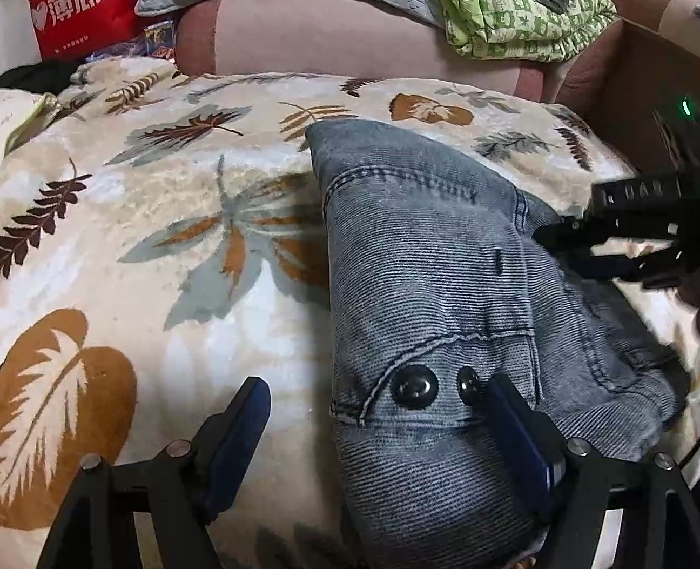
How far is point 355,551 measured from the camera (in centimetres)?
9.6

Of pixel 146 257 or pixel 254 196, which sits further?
pixel 254 196

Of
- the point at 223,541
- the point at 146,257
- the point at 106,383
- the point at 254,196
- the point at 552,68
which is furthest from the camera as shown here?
the point at 552,68

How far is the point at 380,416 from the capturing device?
10.0cm

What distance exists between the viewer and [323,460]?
119 mm

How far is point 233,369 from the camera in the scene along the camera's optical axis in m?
0.140

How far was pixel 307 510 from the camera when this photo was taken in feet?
0.343

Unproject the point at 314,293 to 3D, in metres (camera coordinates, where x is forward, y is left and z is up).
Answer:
(0.176, 0.019, -0.005)

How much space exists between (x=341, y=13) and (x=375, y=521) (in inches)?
27.27

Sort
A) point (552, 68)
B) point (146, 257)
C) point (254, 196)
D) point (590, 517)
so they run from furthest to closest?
1. point (552, 68)
2. point (254, 196)
3. point (146, 257)
4. point (590, 517)

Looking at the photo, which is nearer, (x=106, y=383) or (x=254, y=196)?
(x=106, y=383)

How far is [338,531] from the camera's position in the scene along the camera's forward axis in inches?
3.95

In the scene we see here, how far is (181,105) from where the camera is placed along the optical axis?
0.348m

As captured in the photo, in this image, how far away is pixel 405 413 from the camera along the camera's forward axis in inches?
3.92

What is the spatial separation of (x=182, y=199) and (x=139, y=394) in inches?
5.80

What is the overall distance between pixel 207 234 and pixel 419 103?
365 millimetres

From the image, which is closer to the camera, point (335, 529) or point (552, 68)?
point (335, 529)

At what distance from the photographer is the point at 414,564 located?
74mm

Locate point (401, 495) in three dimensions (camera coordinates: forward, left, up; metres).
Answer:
(0.087, -0.015, -0.066)

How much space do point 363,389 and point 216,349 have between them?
0.258ft

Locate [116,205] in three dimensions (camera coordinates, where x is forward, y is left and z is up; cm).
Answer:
(20.6, 18.3, 6.2)

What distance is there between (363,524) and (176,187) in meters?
0.247

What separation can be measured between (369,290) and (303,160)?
0.188 meters
